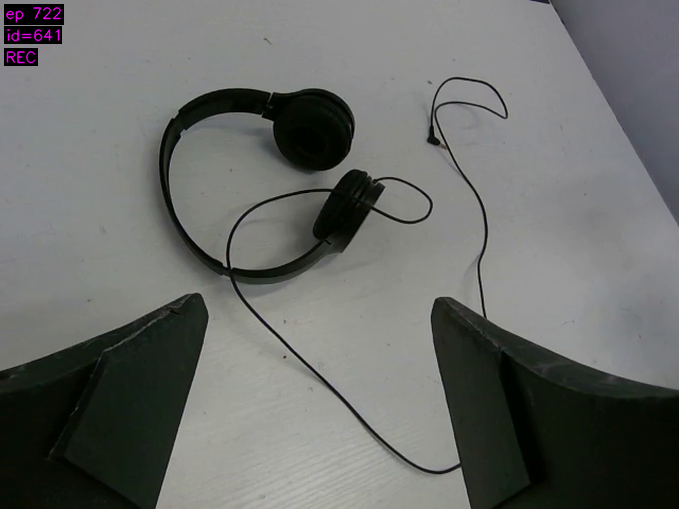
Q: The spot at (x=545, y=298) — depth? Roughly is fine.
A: 46 centimetres.
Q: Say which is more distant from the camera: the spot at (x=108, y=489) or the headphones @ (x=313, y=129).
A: The headphones @ (x=313, y=129).
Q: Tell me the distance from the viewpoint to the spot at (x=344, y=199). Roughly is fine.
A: 32 centimetres.
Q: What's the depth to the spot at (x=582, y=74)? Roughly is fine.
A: 69 centimetres.
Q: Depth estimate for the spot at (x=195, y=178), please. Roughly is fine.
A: 34 centimetres.
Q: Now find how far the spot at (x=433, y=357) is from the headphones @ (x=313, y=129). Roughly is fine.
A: 23 centimetres.
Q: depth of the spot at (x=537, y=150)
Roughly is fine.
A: 56 centimetres.
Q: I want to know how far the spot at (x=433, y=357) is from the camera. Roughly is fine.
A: 38 centimetres.
